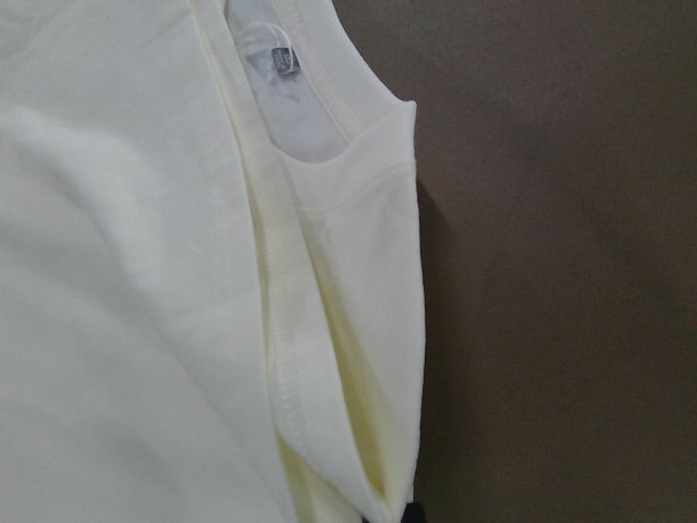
the camera and the spot at (532, 309) more than 30 cm apart? Yes or no? Answer: No
From the camera, how far is the spot at (403, 293)? Answer: 20.9 cm
What's the camera depth reading for the spot at (245, 264)? Answer: 23.1 cm
How much distance lies between the spot at (403, 293) and the spot at (245, 264), point to point? Answer: 7.4 cm
